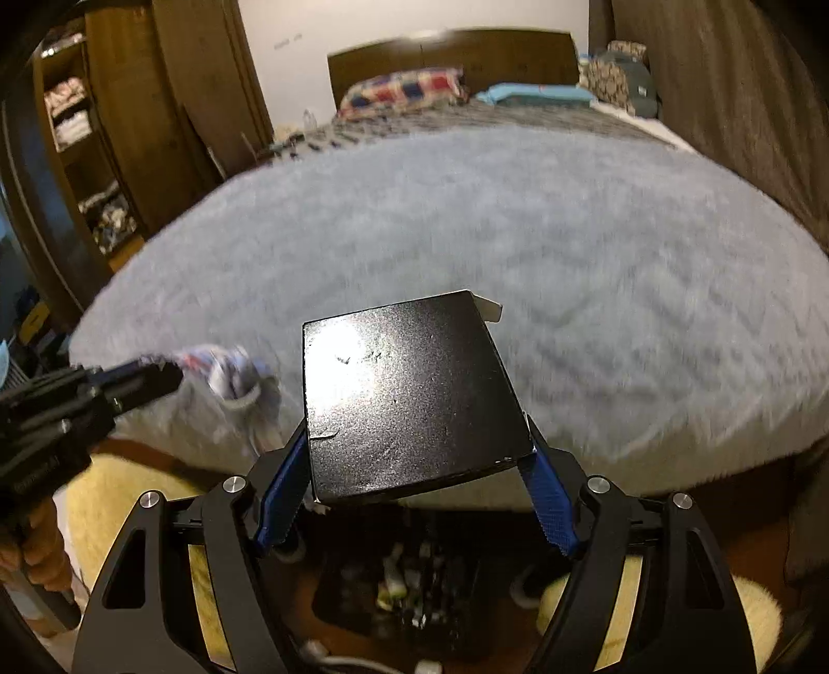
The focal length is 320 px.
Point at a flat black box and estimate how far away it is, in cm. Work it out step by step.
Location: (410, 394)
Edge pixels: (306, 420), (508, 377)
Span in pixels = √((508 - 306)² + (420 - 377)²) = 207 px
True span ≈ 6.5 cm
Depth = focal length · true span / span in pixels = 320 · 6.5 / 207 = 10.0 cm
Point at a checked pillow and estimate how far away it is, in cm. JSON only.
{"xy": [404, 94], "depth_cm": 122.8}
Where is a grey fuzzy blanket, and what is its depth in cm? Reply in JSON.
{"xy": [518, 233], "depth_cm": 23.8}
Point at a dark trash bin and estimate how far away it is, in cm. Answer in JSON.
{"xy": [410, 596], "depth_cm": 42.4}
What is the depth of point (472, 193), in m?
0.32
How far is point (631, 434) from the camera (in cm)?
15.7
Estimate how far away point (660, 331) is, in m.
0.16
